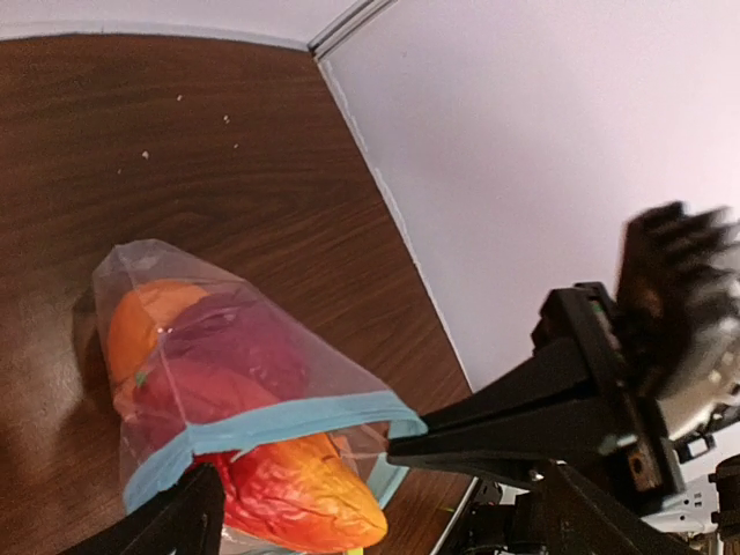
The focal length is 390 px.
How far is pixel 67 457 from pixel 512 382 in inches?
10.80

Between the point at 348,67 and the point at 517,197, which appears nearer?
the point at 517,197

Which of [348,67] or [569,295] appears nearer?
[569,295]

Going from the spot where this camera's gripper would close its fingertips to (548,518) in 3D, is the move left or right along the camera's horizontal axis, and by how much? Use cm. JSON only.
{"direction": "right", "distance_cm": 4.5}

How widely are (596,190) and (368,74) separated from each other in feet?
1.26

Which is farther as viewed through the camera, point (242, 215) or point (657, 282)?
point (242, 215)

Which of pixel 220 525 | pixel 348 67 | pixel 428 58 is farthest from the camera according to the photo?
pixel 348 67

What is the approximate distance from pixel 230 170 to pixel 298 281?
13.6cm

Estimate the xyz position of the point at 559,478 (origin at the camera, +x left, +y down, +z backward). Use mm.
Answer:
(-46, 48, -85)

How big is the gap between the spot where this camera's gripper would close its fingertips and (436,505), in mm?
431

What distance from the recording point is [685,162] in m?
0.38

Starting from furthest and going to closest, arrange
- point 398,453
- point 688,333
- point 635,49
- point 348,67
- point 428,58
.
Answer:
point 348,67
point 428,58
point 635,49
point 398,453
point 688,333

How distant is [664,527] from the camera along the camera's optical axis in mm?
295

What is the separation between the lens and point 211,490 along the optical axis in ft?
0.28

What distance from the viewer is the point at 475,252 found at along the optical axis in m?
0.57

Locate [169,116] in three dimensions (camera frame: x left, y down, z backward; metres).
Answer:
(0.208, -0.171, -0.320)

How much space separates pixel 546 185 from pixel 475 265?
6.37 inches

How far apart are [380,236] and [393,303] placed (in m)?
0.09

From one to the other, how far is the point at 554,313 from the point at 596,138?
0.41 m

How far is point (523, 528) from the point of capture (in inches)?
15.79

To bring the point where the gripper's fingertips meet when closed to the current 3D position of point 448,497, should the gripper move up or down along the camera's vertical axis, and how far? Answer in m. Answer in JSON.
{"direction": "down", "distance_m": 0.230}

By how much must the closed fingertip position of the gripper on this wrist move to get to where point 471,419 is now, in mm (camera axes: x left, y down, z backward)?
(-31, -7, -37)

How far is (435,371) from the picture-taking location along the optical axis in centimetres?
53.5

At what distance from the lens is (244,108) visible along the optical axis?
40.0cm

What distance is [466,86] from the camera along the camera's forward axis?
0.49m

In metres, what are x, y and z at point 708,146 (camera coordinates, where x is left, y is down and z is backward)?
(-0.421, -0.183, -0.354)

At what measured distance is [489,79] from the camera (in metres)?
0.48
